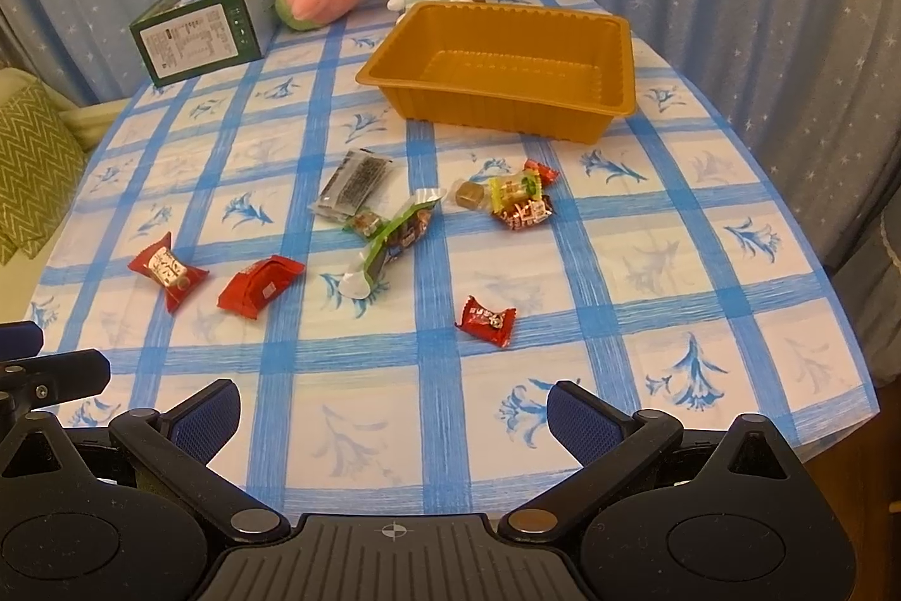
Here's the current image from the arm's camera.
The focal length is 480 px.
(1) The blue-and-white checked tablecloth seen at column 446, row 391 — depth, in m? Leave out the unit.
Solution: 0.31
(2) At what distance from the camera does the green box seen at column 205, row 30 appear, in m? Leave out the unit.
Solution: 0.63
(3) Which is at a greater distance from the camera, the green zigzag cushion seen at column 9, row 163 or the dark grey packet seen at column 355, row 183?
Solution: green zigzag cushion
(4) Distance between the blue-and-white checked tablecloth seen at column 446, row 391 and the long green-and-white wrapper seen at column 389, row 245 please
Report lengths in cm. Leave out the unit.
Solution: 12
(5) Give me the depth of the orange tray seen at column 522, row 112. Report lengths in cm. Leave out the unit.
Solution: 42
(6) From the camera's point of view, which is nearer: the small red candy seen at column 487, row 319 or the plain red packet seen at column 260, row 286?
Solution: small red candy
